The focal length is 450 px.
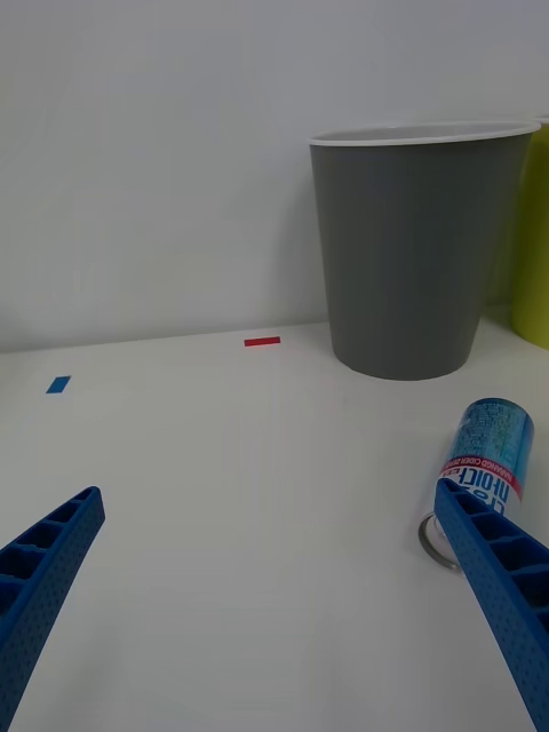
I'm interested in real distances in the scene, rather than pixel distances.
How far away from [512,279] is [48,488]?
551 mm

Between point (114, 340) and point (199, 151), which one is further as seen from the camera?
point (114, 340)

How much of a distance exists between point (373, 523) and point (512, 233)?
43.5cm

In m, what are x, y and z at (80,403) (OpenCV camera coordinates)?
(-0.207, 0.037, 0.483)

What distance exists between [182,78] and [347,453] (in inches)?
16.73

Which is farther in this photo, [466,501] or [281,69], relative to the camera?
[281,69]

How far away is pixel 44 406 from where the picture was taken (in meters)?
0.484

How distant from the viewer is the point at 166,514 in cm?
32.9

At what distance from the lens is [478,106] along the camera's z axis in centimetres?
50.4

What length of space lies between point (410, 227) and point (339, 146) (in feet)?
0.294

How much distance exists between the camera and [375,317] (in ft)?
1.454

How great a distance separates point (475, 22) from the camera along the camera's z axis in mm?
467

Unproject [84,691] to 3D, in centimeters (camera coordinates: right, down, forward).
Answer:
(-9.6, 16.4, 22.5)

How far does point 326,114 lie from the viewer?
1.643 ft

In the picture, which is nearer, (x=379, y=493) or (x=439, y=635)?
(x=439, y=635)

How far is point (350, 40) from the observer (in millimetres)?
469

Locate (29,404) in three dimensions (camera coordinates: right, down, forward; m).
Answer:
(-0.267, 0.039, 0.489)

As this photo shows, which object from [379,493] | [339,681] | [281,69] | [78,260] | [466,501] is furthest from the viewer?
[78,260]

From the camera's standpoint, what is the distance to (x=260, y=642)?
0.241m

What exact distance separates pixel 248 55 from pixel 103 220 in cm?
24.5

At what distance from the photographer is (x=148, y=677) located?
229 millimetres

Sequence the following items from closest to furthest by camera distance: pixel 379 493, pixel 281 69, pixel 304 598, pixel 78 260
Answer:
pixel 304 598
pixel 379 493
pixel 281 69
pixel 78 260

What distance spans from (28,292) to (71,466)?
0.993 feet
